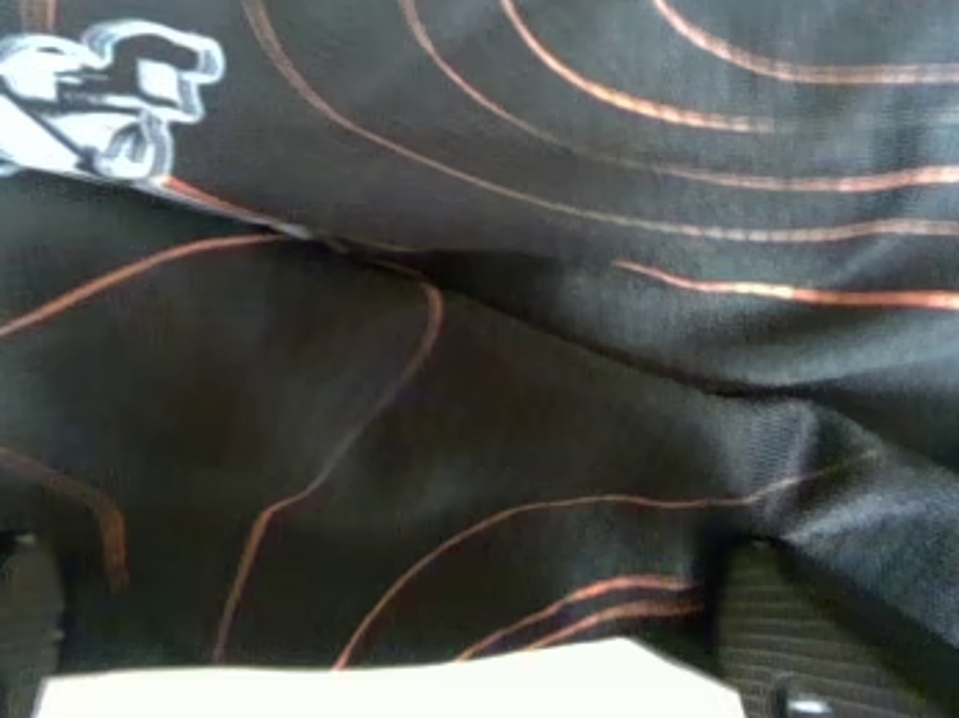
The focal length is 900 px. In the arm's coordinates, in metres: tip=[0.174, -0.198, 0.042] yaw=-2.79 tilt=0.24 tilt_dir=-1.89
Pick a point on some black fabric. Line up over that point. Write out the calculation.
Black fabric: at (404, 437)
Where the gripper would land: (385, 582)
Offset right in the picture ≈ 0.002 m
Offset up in the picture ≈ 0.016 m
Picture right, in the arm's axes = (cos(yaw), sin(yaw)) = (cos(-2.79), sin(-2.79)) = (-0.939, -0.344)
Picture up, in the arm's axes = (-sin(yaw), cos(yaw)) = (0.344, -0.939)
Move = offset right * picture right + offset up * picture up = 0.002 * (-0.939, -0.344) + 0.016 * (0.344, -0.939) = (0.004, -0.016) m
New position = tip + move = (0.174, -0.198) + (0.004, -0.016) = (0.178, -0.214) m
Length of the move = sqrt(0.004^2 + (-0.016)^2) = 0.016 m
Lined up before moving (within 0.02 m)? 0.016 < 0.02, so yes
